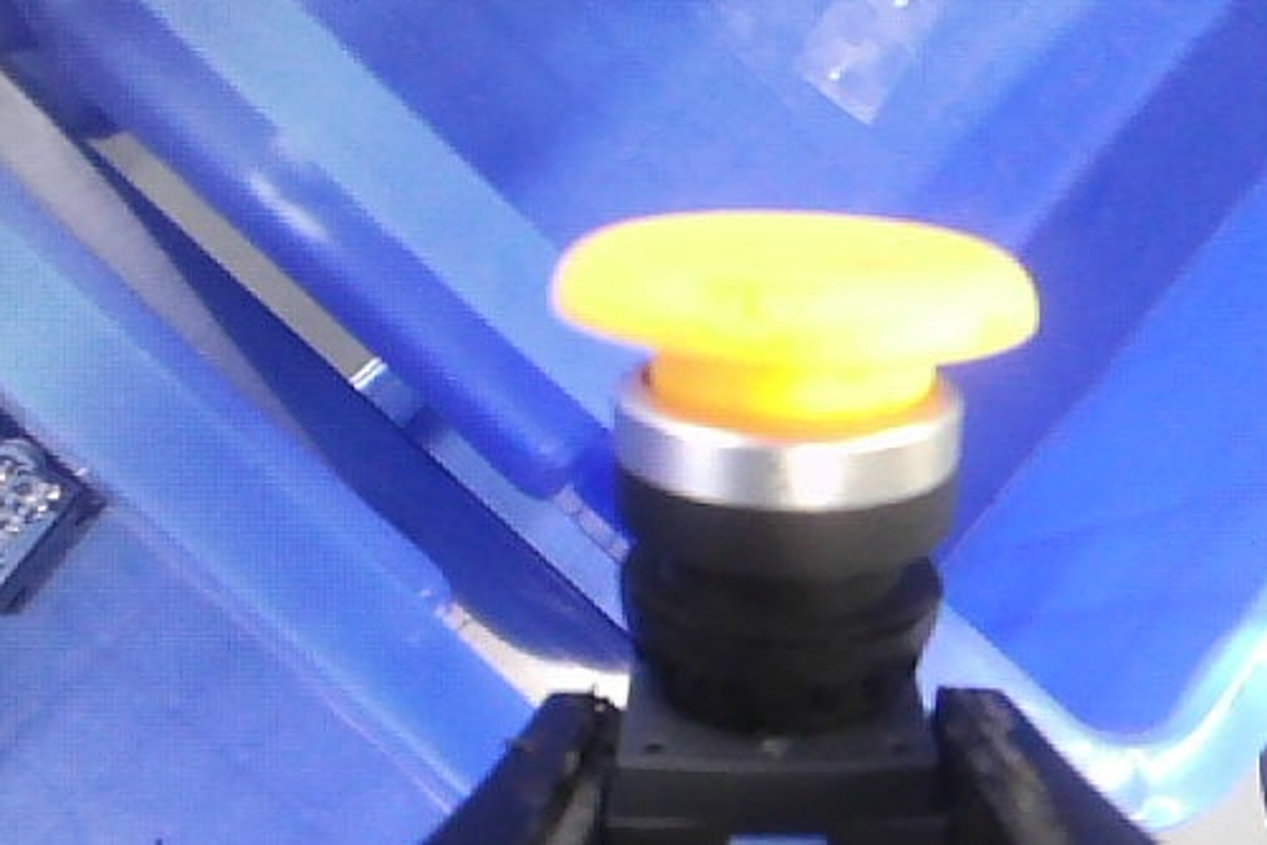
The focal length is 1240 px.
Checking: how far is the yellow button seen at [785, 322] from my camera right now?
Roughly 9.2 cm.
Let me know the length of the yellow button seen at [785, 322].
around 3.8 cm
